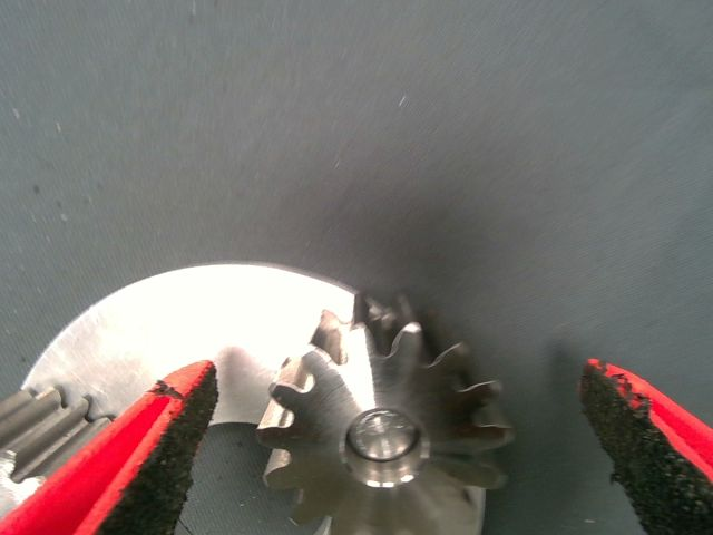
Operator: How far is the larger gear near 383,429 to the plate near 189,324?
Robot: 61 mm.
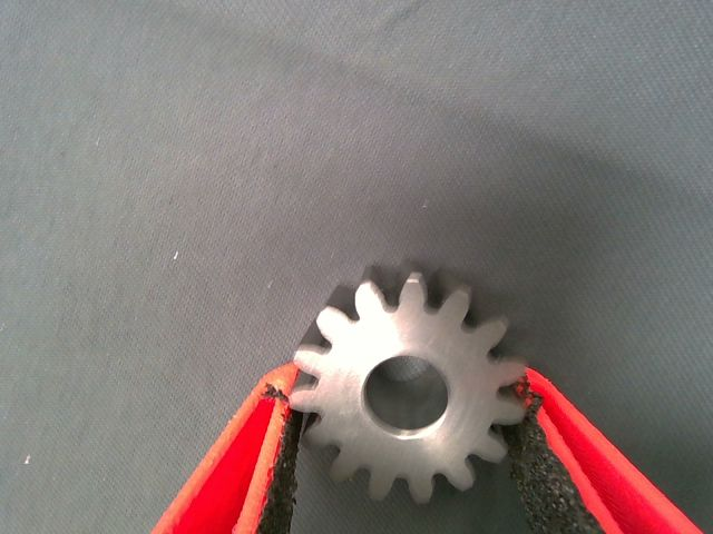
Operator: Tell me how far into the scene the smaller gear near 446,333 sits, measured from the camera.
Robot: 74 mm.
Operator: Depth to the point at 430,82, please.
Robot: 96 mm.
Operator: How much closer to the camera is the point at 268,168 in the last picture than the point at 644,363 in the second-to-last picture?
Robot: 27 mm.
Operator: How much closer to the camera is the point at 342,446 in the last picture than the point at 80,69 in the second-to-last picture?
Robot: 35 mm.
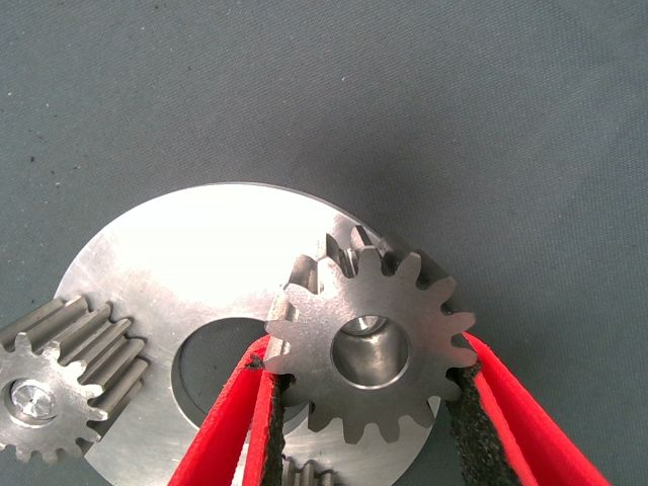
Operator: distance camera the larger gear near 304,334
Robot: 73 mm.
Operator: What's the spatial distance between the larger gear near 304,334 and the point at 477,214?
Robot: 83 mm.
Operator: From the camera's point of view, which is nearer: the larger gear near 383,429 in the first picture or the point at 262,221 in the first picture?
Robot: The larger gear near 383,429 in the first picture.
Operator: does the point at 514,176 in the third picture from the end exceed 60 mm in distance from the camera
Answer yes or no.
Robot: Yes.
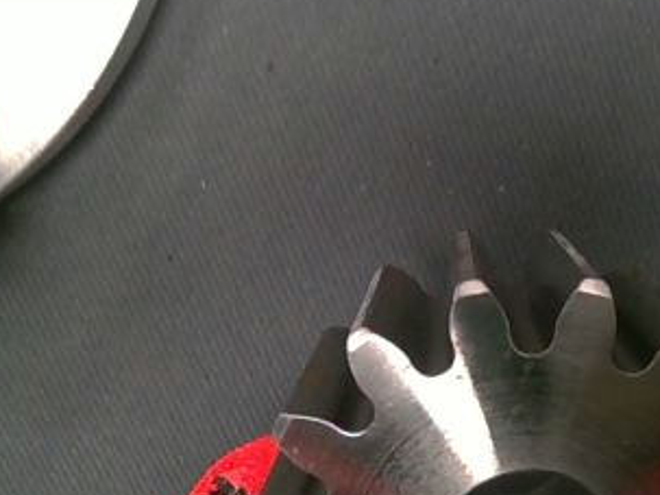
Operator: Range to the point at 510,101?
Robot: 117 mm.
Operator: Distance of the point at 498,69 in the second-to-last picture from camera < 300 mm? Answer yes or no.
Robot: Yes.
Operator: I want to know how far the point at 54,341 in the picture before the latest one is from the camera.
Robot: 104 mm.
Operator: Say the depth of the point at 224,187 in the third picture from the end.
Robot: 101 mm.
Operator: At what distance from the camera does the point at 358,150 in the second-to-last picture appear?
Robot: 124 mm.
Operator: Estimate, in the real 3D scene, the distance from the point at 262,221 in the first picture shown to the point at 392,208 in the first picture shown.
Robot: 36 mm.
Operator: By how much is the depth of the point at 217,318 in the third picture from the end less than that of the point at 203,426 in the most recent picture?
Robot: 28 mm.
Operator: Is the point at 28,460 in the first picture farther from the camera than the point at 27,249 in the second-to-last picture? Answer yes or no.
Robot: No.
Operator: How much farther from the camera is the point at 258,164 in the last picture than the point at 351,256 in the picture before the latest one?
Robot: 42 mm.
